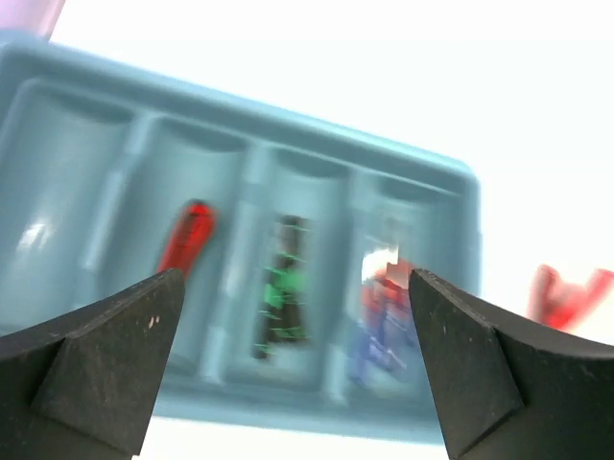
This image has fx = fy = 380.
Please compute the straight-line distance between pixel (401, 401) and pixel (323, 430). (Unit: centimeters) Just the number.
12.7
What distance is pixel (401, 401) from the camera at in centimeters? Just the number.
41.0
If I'm looking through this camera, how far away is pixel (29, 347) in centimeters? Just the number.
7.2
How far from pixel (27, 57) is pixel (162, 339) in centimeters? Just the number.
35.5
Give me the depth of pixel (27, 57). (Unit: centimeters) Just the number.
33.8
For this image, determine the depth of pixel (162, 339). (Unit: centimeters) Just the number.
12.9
How far does the camera sit from pixel (106, 408) in centimeters? Just the number.
9.4
